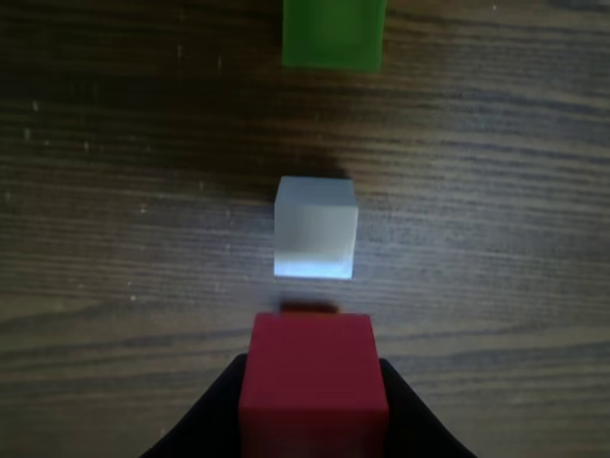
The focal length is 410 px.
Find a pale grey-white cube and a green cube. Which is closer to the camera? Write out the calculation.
Pale grey-white cube: pixel (315, 228), depth ≈ 12.7 cm
Green cube: pixel (334, 31), depth ≈ 10.4 cm
Depths: 10.4 < 12.7
Answer: green cube
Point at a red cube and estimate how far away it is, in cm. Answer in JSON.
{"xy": [314, 377], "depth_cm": 8.0}
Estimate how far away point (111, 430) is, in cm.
20.6
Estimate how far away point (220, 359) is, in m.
0.18
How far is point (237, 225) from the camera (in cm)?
15.7
